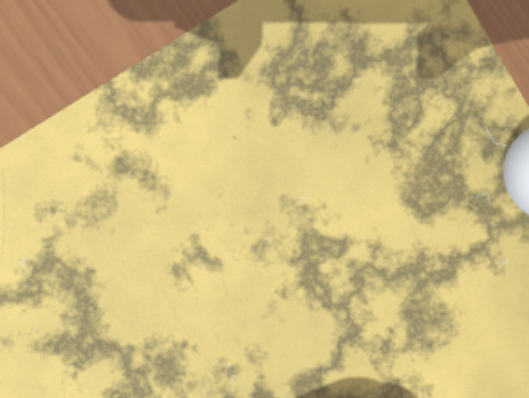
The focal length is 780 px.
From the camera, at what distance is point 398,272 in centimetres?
34.5

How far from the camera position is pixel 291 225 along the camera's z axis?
1.111 ft

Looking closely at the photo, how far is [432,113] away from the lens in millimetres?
338

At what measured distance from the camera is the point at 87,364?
33.9cm

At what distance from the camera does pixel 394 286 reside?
345mm

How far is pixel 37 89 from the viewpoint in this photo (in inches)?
12.76

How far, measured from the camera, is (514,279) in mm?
349
